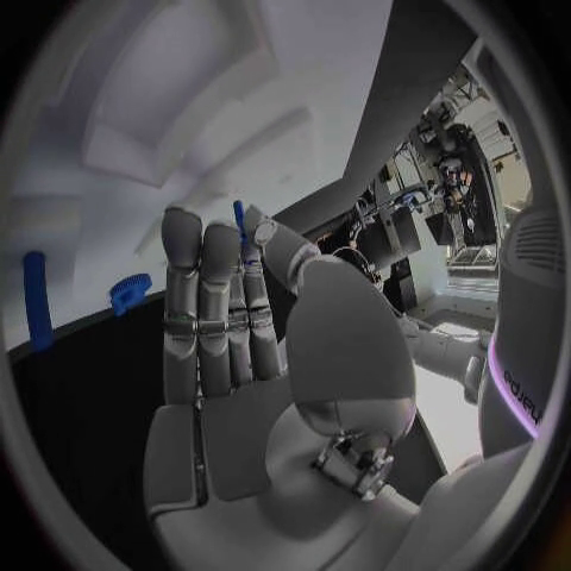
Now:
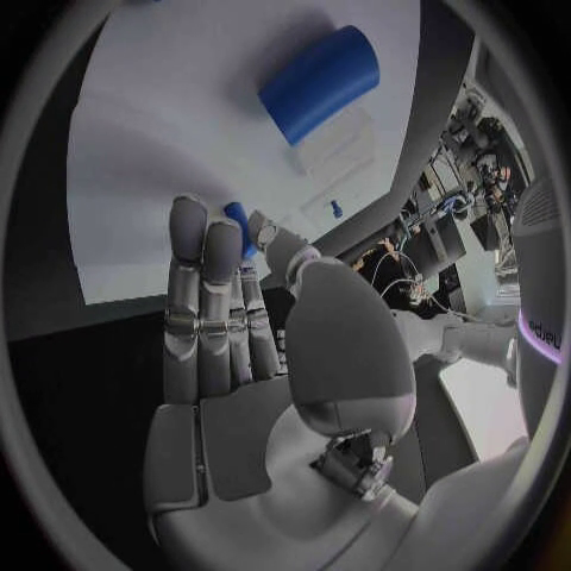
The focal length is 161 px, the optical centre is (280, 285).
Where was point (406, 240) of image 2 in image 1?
[360, 230]
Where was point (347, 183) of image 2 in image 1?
[263, 159]
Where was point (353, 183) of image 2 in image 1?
[276, 160]
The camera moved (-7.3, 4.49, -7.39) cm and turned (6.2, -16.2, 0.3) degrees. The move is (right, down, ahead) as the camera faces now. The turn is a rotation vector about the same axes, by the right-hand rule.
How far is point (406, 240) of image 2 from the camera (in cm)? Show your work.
In image 1: (360, 230)
Lens distortion: too large to triangulate
Depth by eye ≈ 107.8 cm
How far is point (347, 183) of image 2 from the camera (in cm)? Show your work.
In image 1: (263, 159)
Lens distortion: too large to triangulate
Depth by eye ≈ 19.2 cm
